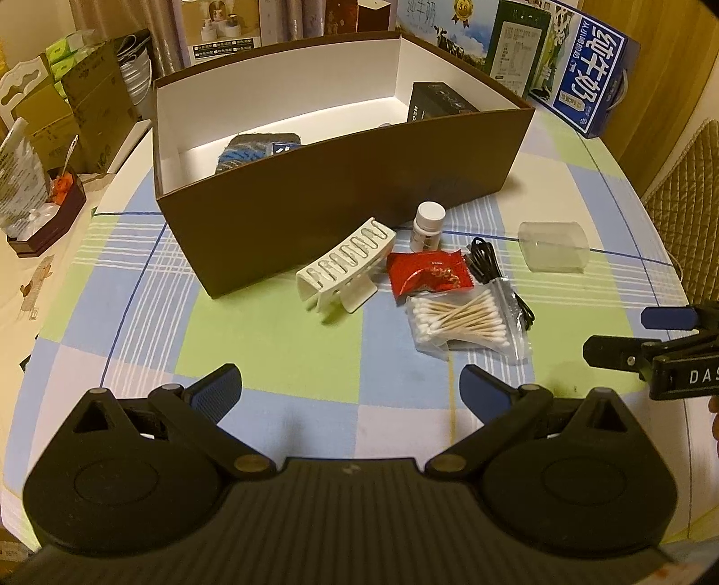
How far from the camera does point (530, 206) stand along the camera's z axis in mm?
353

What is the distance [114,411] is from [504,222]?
37.0 centimetres

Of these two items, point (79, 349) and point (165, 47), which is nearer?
point (79, 349)

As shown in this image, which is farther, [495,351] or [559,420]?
[495,351]

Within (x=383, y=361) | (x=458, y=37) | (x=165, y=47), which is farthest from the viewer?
(x=165, y=47)

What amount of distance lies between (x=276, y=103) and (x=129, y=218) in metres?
0.241

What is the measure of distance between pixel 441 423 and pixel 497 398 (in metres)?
0.140

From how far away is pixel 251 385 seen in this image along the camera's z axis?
237mm

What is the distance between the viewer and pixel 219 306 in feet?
0.895

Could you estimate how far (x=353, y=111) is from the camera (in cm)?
44.0

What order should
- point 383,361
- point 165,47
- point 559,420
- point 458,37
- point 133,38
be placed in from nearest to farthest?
point 559,420
point 383,361
point 458,37
point 133,38
point 165,47

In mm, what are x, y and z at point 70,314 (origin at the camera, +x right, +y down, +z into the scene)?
(-291, 30, 256)

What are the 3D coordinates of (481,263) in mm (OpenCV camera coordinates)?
(118, -20, 287)

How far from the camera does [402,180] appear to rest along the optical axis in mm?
270

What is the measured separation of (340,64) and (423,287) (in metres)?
0.331

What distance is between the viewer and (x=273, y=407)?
0.228 meters

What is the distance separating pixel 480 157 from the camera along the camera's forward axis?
0.290 m

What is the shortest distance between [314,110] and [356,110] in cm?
6.0

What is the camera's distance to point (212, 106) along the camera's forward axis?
35.5cm

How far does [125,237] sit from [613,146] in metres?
1.071

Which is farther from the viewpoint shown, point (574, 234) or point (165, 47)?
point (165, 47)

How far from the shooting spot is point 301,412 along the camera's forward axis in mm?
227

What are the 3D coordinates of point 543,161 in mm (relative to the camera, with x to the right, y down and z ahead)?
(282, -181, 408)
